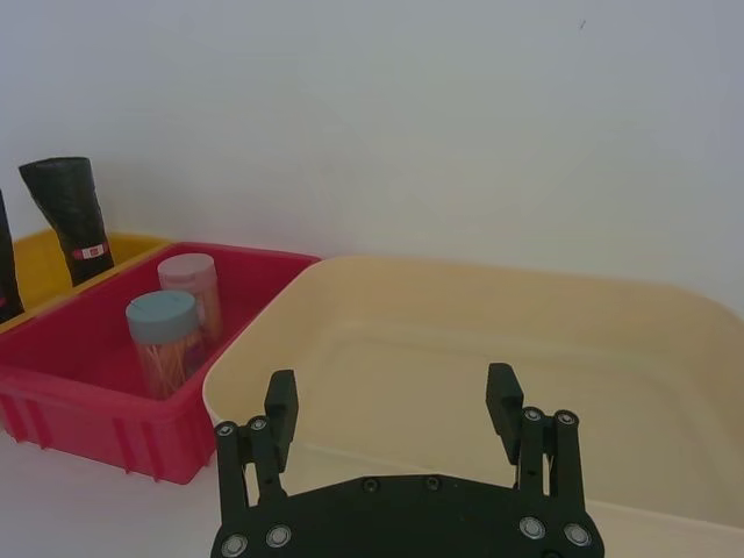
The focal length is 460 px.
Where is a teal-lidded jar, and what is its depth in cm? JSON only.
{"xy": [161, 316], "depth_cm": 33.0}
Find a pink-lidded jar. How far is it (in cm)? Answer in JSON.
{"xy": [184, 272], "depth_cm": 40.0}
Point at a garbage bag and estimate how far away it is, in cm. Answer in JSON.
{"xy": [61, 185], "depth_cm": 42.2}
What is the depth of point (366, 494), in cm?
10.9
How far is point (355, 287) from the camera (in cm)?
45.5
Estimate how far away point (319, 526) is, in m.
0.102
